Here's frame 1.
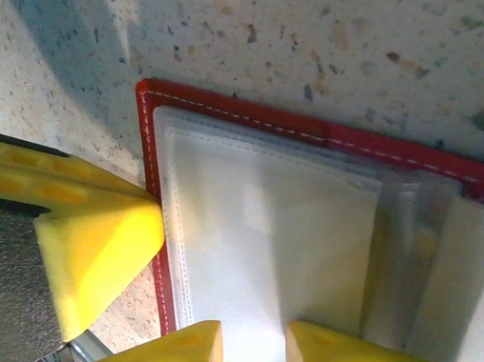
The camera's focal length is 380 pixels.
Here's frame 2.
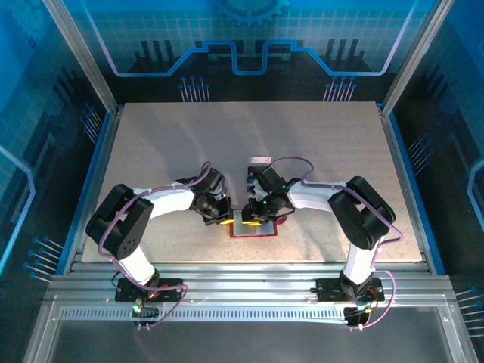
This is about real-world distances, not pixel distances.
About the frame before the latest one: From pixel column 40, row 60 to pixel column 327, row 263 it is 13 centimetres.
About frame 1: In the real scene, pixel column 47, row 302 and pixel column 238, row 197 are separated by 5 centimetres, point to point.
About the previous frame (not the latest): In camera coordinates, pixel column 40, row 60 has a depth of 14 centimetres.
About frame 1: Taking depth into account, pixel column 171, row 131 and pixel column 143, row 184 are 4 centimetres apart.
